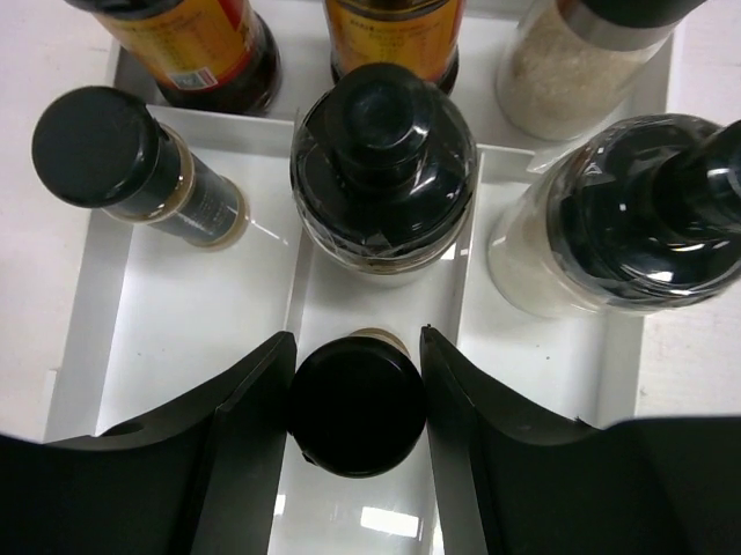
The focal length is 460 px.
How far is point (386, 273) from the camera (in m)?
0.161
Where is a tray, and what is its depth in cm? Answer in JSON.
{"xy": [166, 312], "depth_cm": 24.7}
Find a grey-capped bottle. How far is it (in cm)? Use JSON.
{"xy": [629, 226], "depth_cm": 12.7}
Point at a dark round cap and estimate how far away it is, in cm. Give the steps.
Position in the image: (356, 399)
Edges: (357, 337), (357, 476)
Size in pixels = 476 - 337 = 139 px
Physical size ≈ 4.0 cm
Distance from the camera = focal length * physical size / size in pixels = 460 * 4.0 / 139 = 13.2 cm
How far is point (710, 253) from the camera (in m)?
0.124
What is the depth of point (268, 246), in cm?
24.7
